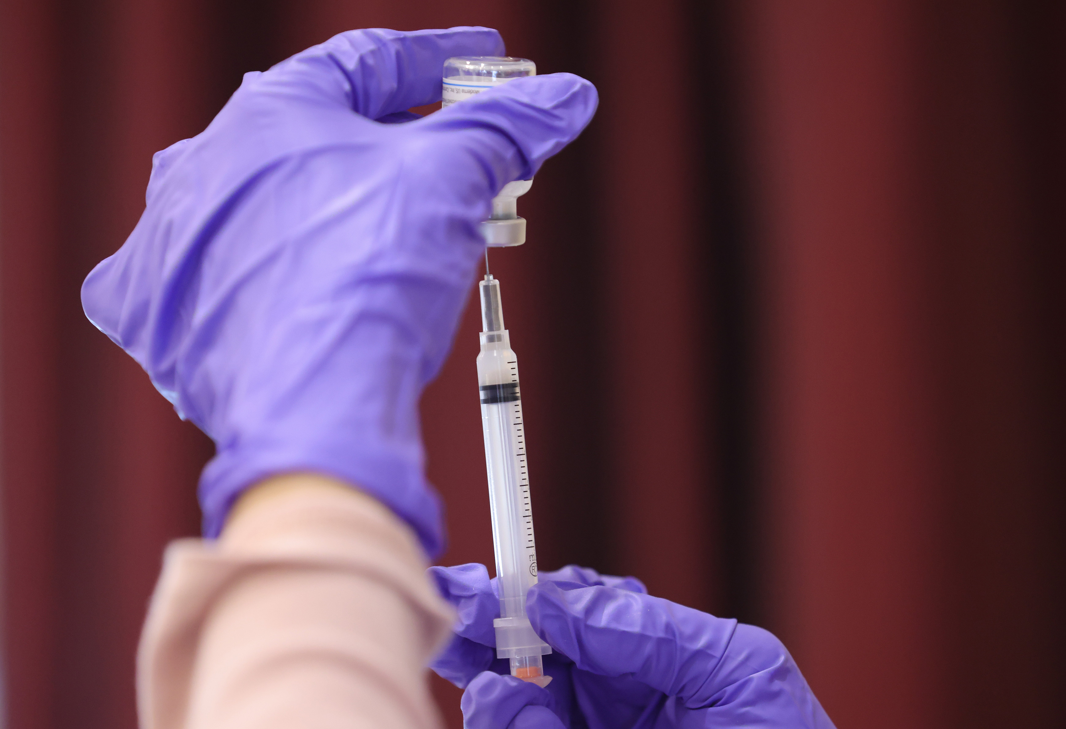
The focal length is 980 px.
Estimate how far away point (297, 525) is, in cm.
18.7
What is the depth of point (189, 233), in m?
0.26
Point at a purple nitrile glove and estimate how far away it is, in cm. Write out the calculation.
Location: (325, 258)
Opposite edges: (206, 531), (470, 28)
Size in the image = √((470 − 206)² + (531 − 28)²) = 568 px
True size ≈ 14.5 cm
Depth = focal length × true size / size in the image = 980 × 14.5 / 568 = 25.0 cm
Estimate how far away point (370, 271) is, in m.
0.23
